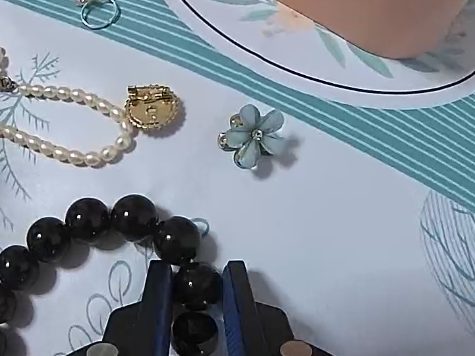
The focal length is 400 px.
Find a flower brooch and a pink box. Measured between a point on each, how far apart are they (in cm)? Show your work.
Flower brooch: at (251, 136), depth ≈ 14.3 cm
Pink box: at (394, 10), depth ≈ 12.6 cm
Offset in the image plane ≈ 7.0 cm
Depth offset = 14.3 - 12.6 = 1.7 cm
Distance = √(offset in the image plane² + depth offset²) = √(7.0² + 1.7²) = 7.2 cm
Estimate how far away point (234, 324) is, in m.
0.09
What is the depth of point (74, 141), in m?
0.15
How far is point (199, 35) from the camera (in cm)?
15.9
